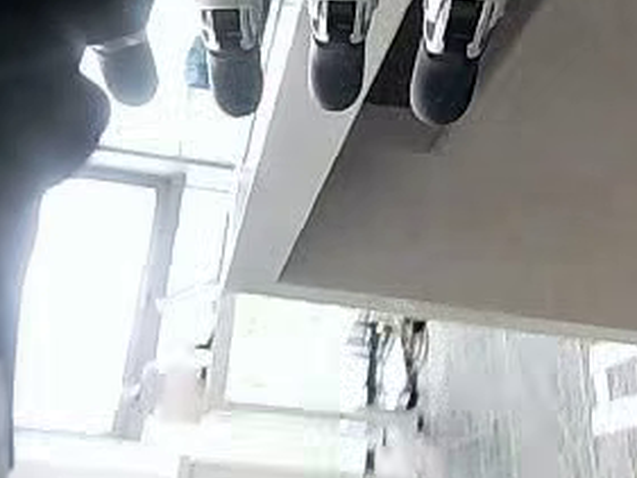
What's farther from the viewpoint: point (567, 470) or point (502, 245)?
point (567, 470)
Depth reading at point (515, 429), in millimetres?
1625
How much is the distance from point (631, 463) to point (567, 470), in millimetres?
187
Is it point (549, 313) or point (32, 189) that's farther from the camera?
point (549, 313)
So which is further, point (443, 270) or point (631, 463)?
point (631, 463)
